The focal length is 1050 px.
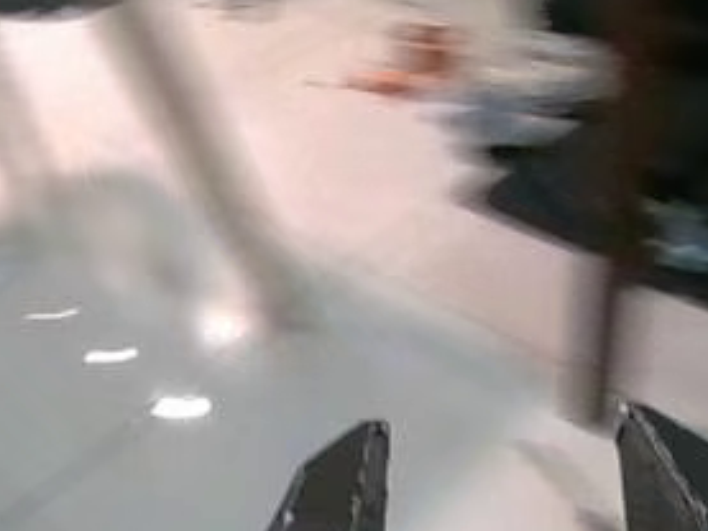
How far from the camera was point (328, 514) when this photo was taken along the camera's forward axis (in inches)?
3.55

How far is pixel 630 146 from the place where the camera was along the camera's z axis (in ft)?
2.950

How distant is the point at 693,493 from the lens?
0.088 m

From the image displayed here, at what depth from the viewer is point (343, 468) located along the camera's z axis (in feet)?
0.340

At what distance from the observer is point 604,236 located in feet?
3.095

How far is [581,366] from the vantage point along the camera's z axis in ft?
3.539

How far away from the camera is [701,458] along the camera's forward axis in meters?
0.094
